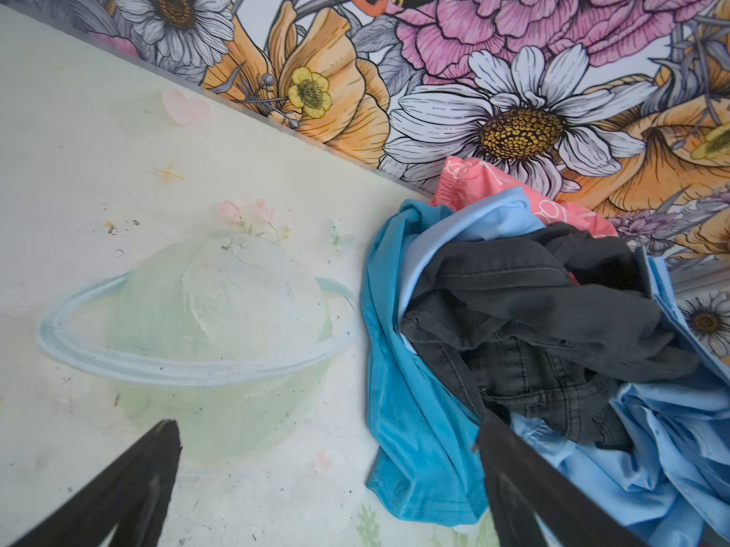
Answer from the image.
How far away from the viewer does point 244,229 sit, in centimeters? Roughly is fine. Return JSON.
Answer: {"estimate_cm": 32}
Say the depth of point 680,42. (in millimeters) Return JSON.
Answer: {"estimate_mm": 352}
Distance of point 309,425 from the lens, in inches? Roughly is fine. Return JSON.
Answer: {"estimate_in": 11}
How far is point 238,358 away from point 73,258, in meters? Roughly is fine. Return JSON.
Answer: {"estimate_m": 0.15}
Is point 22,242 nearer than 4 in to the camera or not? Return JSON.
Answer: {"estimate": false}
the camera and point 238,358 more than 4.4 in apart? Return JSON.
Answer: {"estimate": true}
